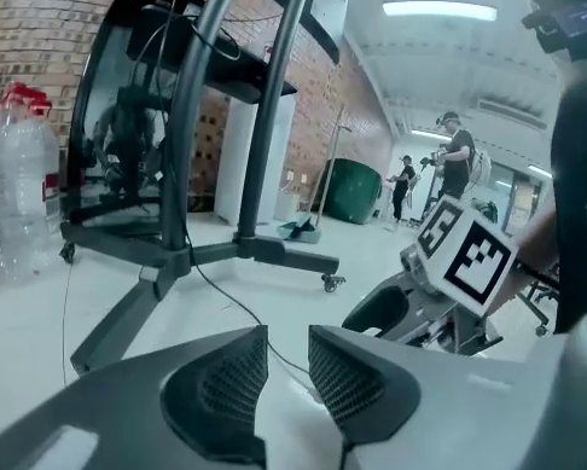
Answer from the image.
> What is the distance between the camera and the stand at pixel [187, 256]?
13.2 inches
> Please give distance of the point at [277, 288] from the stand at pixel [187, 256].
10.8 inches
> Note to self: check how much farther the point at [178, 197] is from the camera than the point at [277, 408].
3.7 inches
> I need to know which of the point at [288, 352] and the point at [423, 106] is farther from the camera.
the point at [423, 106]
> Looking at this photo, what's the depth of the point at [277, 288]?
20.5 inches
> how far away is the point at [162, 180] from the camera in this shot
11.1 inches
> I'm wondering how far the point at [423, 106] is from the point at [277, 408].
204.9 inches
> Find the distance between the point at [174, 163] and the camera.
10.8 inches
